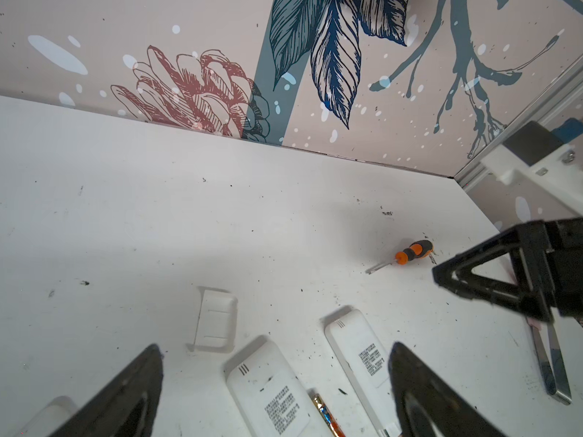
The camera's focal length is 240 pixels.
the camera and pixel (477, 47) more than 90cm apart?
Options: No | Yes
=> No
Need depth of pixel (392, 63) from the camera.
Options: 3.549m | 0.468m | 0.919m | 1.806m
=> 0.468m
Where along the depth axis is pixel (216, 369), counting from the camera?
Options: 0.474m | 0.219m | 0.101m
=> 0.219m
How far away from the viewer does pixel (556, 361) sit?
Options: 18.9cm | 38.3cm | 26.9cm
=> 38.3cm
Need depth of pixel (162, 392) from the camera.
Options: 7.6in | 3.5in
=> 7.6in
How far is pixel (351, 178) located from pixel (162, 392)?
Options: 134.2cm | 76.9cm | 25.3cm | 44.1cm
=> 44.1cm
